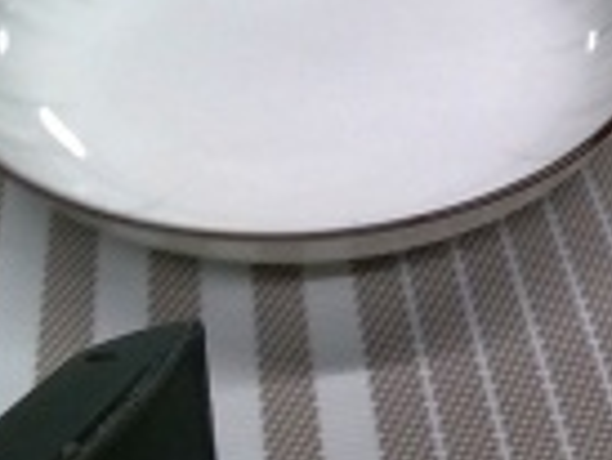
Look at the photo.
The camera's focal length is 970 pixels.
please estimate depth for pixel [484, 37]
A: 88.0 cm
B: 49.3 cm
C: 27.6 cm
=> C
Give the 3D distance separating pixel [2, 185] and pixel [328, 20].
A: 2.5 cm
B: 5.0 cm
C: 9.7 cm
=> C
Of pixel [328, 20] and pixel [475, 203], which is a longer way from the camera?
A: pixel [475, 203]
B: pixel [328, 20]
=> B
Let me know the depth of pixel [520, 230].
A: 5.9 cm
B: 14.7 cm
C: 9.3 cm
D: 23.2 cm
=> D
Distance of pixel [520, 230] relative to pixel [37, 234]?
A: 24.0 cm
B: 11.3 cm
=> B
